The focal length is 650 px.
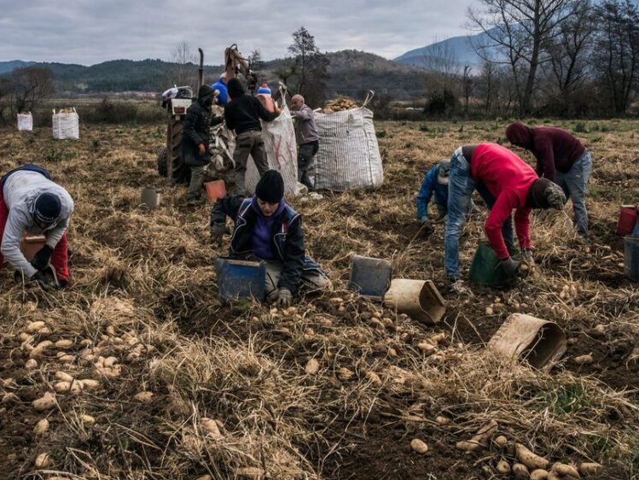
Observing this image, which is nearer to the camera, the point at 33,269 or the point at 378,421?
the point at 378,421

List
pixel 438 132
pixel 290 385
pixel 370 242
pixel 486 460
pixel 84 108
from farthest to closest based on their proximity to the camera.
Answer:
1. pixel 84 108
2. pixel 438 132
3. pixel 370 242
4. pixel 290 385
5. pixel 486 460

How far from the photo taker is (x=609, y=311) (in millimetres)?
4215

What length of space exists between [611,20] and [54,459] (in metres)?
40.4

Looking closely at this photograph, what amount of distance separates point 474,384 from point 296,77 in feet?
112

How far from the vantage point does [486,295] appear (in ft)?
14.8

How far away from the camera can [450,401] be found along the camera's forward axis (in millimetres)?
3040

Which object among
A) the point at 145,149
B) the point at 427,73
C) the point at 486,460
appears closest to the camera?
the point at 486,460

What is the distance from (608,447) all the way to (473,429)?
527 mm

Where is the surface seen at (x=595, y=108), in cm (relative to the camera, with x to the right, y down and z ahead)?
(1179, -564, 2797)

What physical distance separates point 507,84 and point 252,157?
29.3m

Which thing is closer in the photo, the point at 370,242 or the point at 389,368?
the point at 389,368

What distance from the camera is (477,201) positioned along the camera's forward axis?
24.6 ft

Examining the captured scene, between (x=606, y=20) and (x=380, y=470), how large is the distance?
39677 millimetres

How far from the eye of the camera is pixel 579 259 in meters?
5.29

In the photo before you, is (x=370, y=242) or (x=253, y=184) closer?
(x=370, y=242)

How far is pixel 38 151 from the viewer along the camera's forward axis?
1341 cm

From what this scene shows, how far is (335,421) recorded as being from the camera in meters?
2.94

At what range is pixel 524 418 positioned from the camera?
9.16ft

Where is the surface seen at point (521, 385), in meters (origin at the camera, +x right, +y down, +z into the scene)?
(0.96, 0.69, 3.11)

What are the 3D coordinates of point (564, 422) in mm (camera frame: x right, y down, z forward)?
(1034, 769, 2778)

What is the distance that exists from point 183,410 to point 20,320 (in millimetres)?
1570

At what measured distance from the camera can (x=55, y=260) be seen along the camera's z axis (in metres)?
4.58
